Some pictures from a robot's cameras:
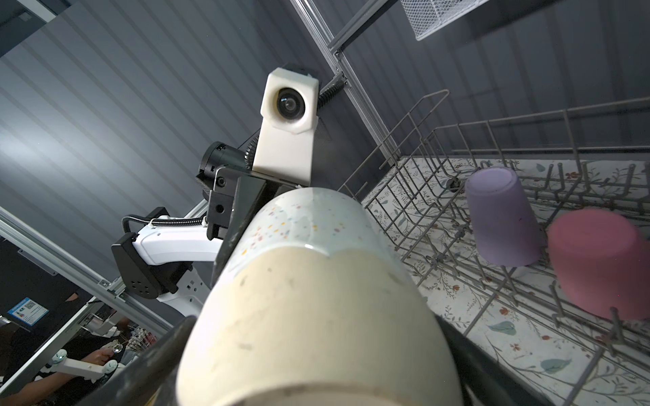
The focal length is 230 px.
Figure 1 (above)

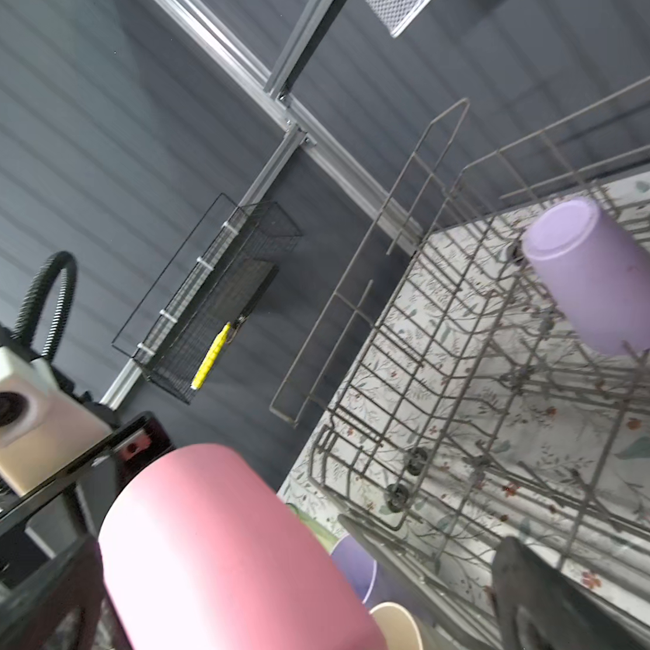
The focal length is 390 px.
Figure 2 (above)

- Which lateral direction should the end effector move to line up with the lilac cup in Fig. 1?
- right
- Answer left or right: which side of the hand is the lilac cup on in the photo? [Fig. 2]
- right
